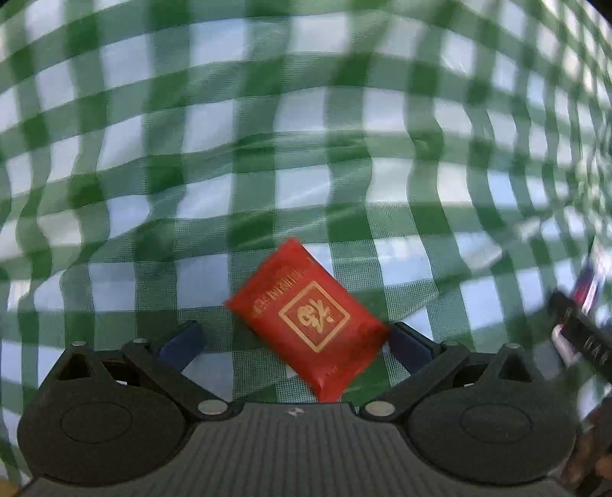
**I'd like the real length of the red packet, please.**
Somewhere around 7.5 cm.

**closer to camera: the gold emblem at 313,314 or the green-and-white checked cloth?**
The gold emblem.

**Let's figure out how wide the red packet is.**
It's about 4.7 cm across.

